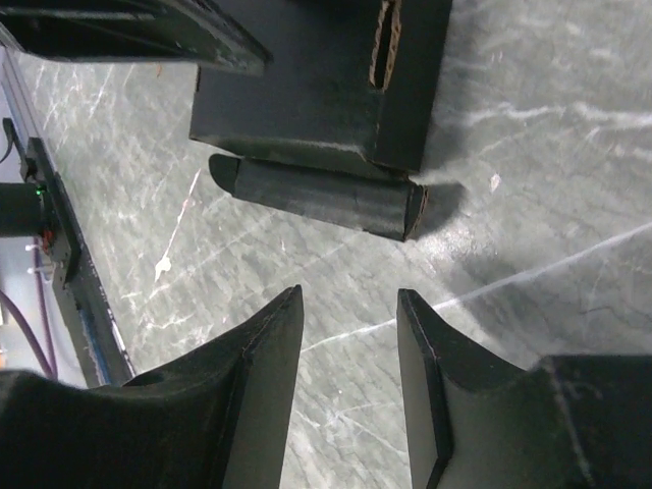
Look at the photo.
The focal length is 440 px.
Question: Checking: how far is the spot at (324, 115) from my camera right now?
Answer: 6.5 inches.

Question: I'd like the distance from the camera to the spot at (345, 257).
Answer: 8.2 inches.

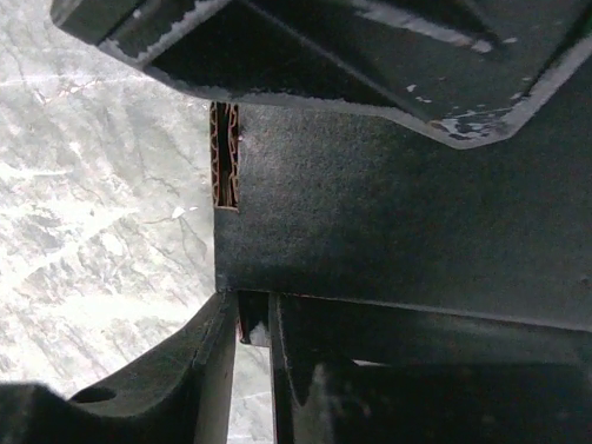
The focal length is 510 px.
Question: Checking: how far is the spot at (155, 200) from my camera right now?
Answer: 6.5 inches.

Question: I'd like the distance from the camera to the spot at (457, 223).
Answer: 4.8 inches.

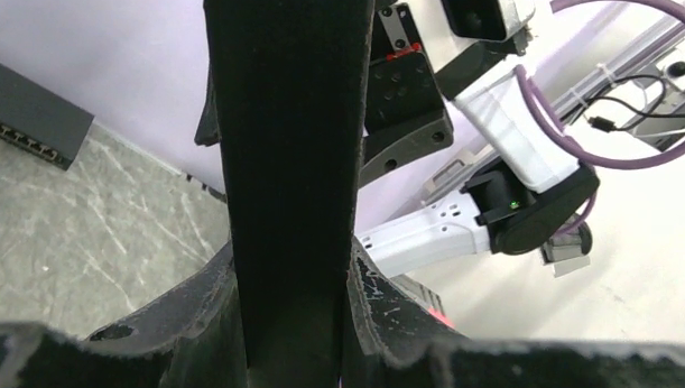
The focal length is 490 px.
Question: Checking: how far is the spot at (665, 274) from my camera right now?
Answer: 60.3 inches.

Question: I'd like the distance from the camera to the spot at (486, 303).
Answer: 55.5 inches.

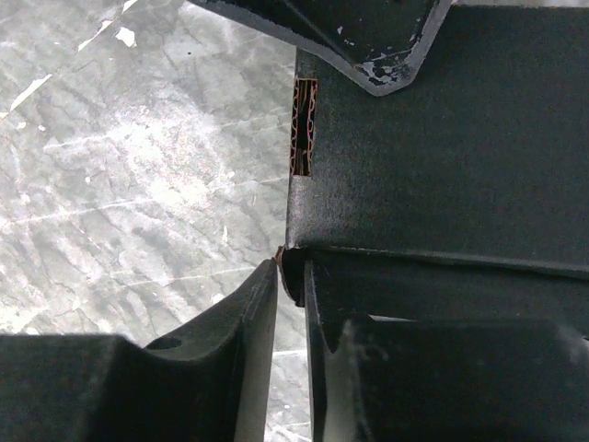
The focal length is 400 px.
Question: Checking: how far is the spot at (209, 346) from my camera right now?
Answer: 2.8 inches.

Question: I'd like the distance from the camera to the spot at (421, 171).
Answer: 4.7 inches.

